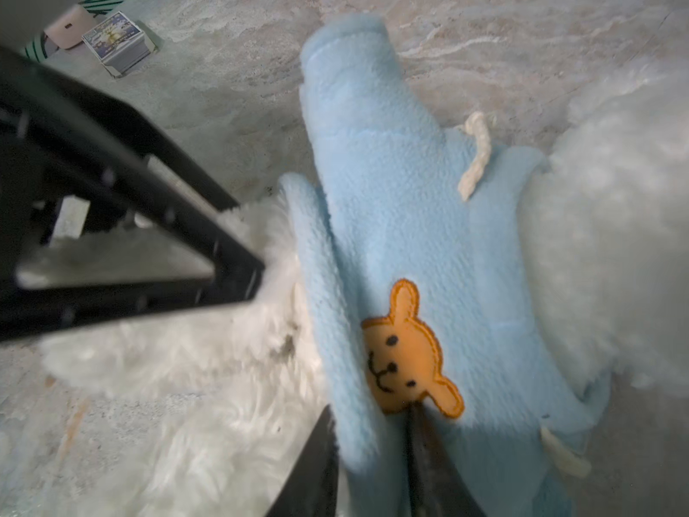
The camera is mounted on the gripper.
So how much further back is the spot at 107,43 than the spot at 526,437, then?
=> 29.5 cm.
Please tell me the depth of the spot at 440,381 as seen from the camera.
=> 8.3 cm.
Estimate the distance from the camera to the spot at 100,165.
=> 7.6 cm.
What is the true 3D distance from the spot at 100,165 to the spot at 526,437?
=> 13.1 cm.
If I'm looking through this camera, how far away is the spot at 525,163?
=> 9.0 cm.
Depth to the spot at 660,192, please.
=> 7.2 cm.
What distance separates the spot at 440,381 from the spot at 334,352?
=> 3.3 cm.
